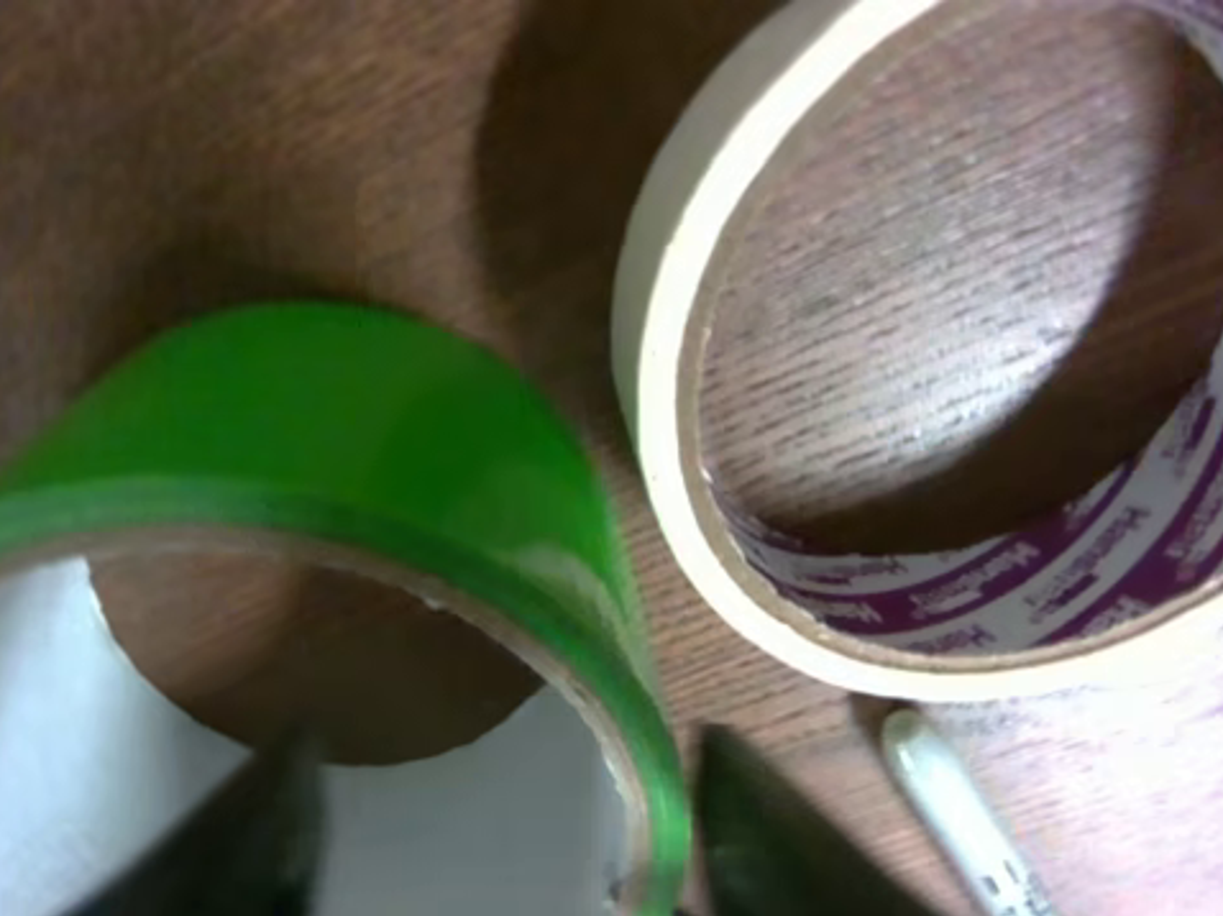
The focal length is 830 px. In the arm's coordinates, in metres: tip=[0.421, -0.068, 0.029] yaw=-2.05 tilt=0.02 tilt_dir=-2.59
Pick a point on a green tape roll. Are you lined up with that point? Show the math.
Green tape roll: at (305, 426)
Spot straight below the gripper: (508, 581)
Gap right in the picture ≈ -0.019 m
Gap up in the picture ≈ 0.043 m
Picture right, in the arm's axes = (cos(yaw), sin(yaw)) = (cos(-2.05), sin(-2.05)) = (-0.461, -0.887)
Picture up, in the arm's axes = (-sin(yaw), cos(yaw)) = (0.887, -0.461)
Move = gap right · picture right + gap up · picture up = -0.019 · (-0.461, -0.887) + 0.043 · (0.887, -0.461) = (0.047, -0.003) m
Goal = tip + move = (0.421, -0.068) + (0.047, -0.003) = (0.468, -0.071) m
Distance to move = √(0.047² + (-0.003)²) = 0.047 m
Lined up (within 0.02 m)? 0.047 ≥ 0.02, so no
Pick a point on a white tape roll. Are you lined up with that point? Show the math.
White tape roll: at (1027, 612)
Spot straight below the gripper: (508, 581)
Gap right in the picture ≈ 0.069 m
Gap up in the picture ≈ 0.006 m (as if seen from straight overhead; perspective puts the point's pixel below the landing spot)
Picture right, in the arm's axes = (cos(yaw), sin(yaw)) = (cos(-2.05), sin(-2.05)) = (-0.461, -0.887)
Picture up, in the arm's axes = (-sin(yaw), cos(yaw)) = (0.887, -0.461)
Move = gap right · picture right + gap up · picture up = 0.069 · (-0.461, -0.887) + 0.006 · (0.887, -0.461) = (-0.026, -0.064) m
Goal = tip + move = (0.421, -0.068) + (-0.026, -0.064) = (0.395, -0.132) m
Distance to move = √((-0.026)² + (-0.064)²) = 0.069 m
Lined up (within 0.02 m)? 0.069 ≥ 0.02, so no
